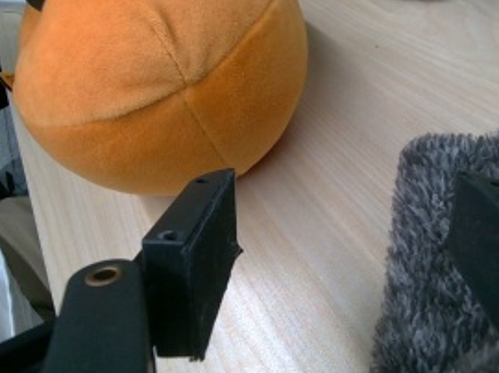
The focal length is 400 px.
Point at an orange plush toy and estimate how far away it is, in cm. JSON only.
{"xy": [161, 63], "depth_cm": 12.0}
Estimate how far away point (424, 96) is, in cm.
18.8
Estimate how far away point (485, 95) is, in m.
0.18
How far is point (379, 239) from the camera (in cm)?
15.7
